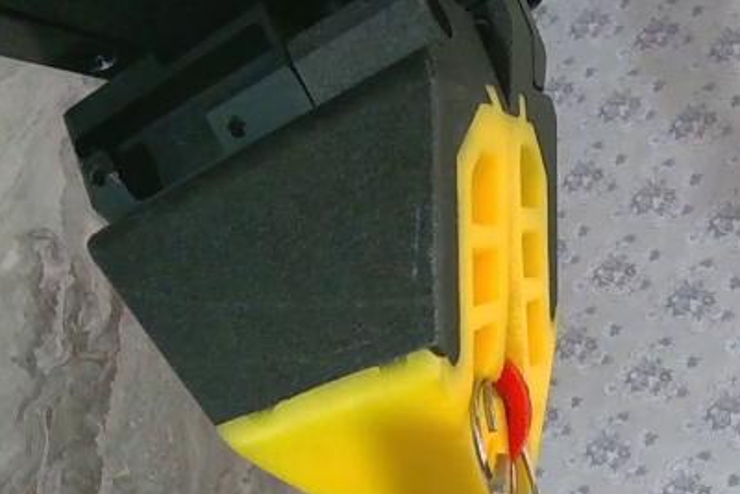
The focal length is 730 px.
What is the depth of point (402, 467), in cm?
9.7
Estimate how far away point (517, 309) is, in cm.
11.1
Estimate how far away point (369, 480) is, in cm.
10.0
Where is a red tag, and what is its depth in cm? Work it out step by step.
Pixel: (511, 385)
Edges: (506, 362), (524, 447)
Size in pixels = √((524 - 506)² + (447 - 362)²) = 87 px
True size ≈ 1.3 cm
Depth = focal length × true size / size in pixels = 730 × 1.3 / 87 = 10.9 cm
